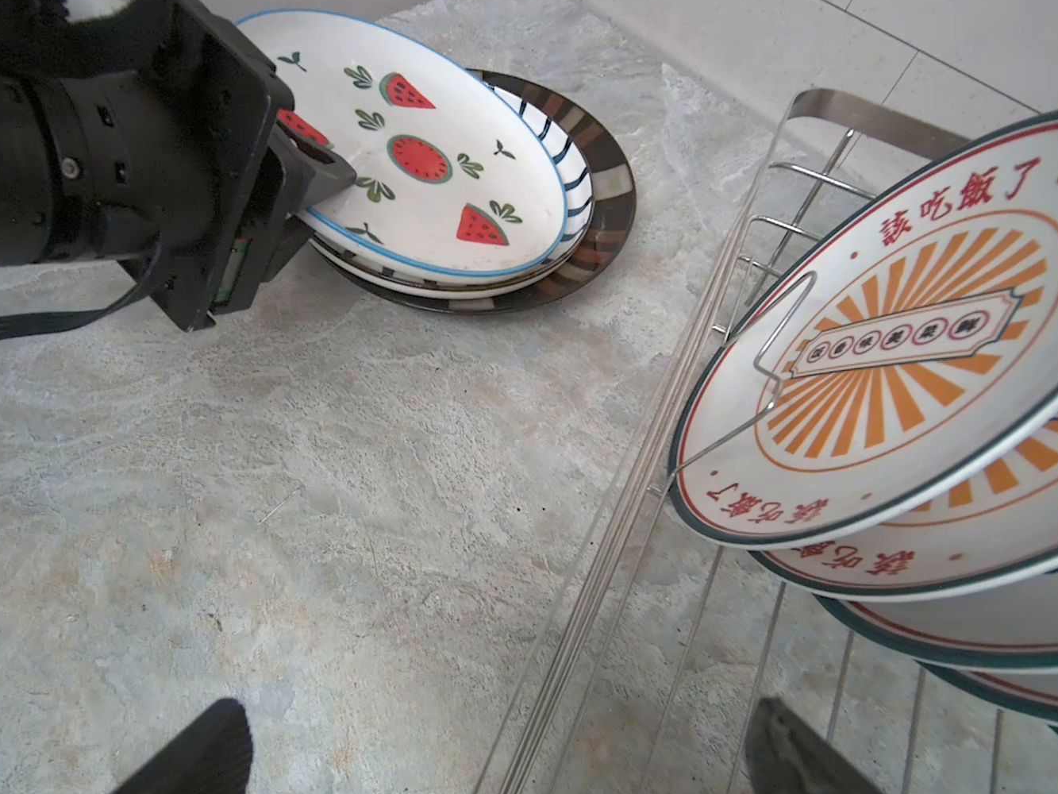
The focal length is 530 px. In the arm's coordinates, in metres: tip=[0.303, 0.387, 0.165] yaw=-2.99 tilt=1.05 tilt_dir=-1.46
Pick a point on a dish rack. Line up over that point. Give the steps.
Dish rack: pixel (678, 635)
Spot straight below the gripper: (454, 771)
Offset right in the picture ~ 0.103 m
Offset up in the picture ~ 0.050 m
Picture right, in the arm's axes = (cos(yaw), sin(yaw)) = (cos(-2.99), sin(-2.99)) = (-0.989, -0.151)
Picture up, in the arm's axes = (-sin(yaw), cos(yaw)) = (0.151, -0.989)
Move = offset right * picture right + offset up * picture up = 0.103 * (-0.989, -0.151) + 0.050 * (0.151, -0.989) = (-0.094, -0.065) m
New position = tip + move = (0.303, 0.387) + (-0.094, -0.065) = (0.209, 0.322) m
Distance to move = sqrt((-0.094)**2 + (-0.065)**2) = 0.114 m
Already lined up (within 0.02 m)? 0.114 >= 0.02, so no
